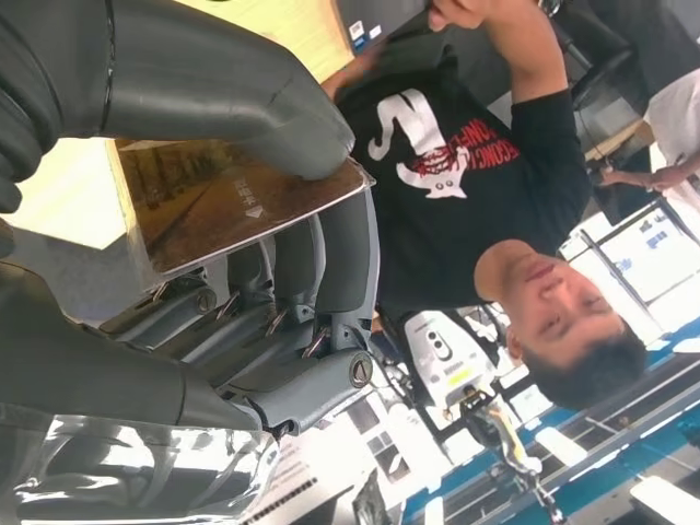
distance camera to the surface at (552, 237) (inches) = 33.9
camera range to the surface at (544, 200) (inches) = 33.7
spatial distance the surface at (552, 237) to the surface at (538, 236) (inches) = 1.0
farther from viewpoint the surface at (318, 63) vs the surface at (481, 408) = surface at (481, 408)
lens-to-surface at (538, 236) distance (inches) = 33.8
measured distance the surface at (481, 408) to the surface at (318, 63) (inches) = 78.0
